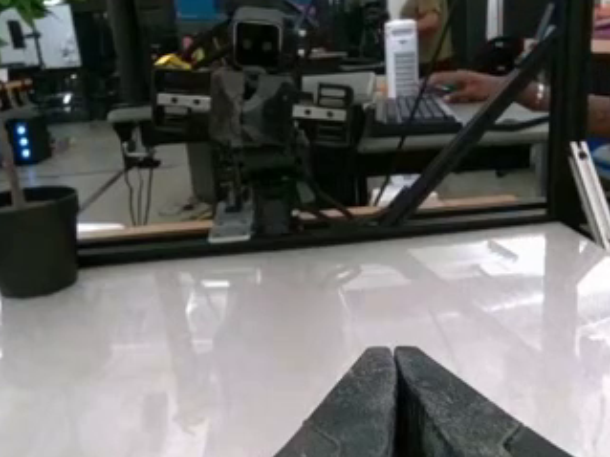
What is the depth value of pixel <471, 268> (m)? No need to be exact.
~0.63 metres
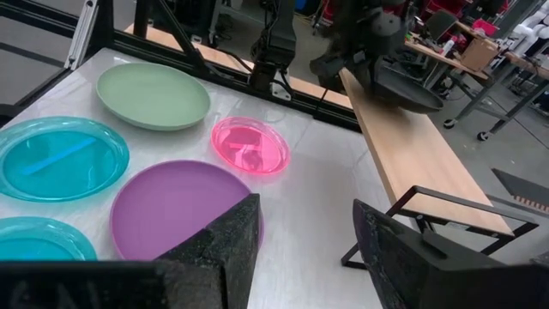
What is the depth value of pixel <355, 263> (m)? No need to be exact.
~0.42 metres
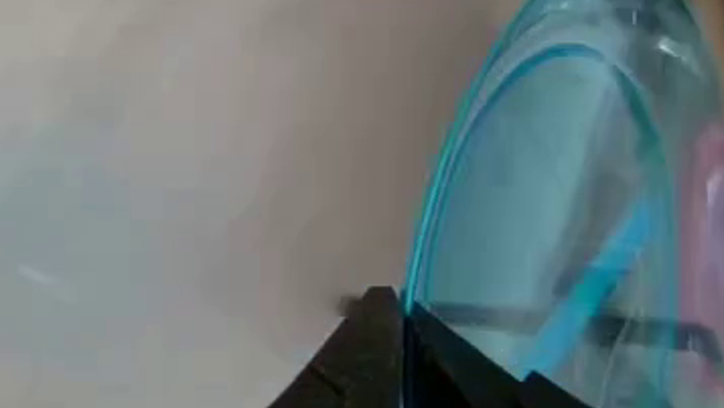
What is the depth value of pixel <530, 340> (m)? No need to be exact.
~0.14 metres
